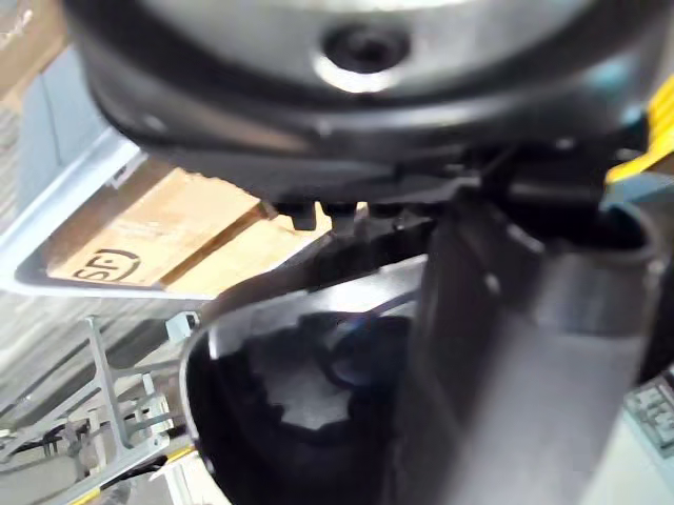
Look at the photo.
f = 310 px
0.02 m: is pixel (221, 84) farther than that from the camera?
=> yes
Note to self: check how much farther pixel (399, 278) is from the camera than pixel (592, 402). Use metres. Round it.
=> 0.06
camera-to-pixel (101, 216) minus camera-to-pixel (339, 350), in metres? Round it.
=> 0.27
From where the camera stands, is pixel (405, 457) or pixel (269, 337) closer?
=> pixel (405, 457)
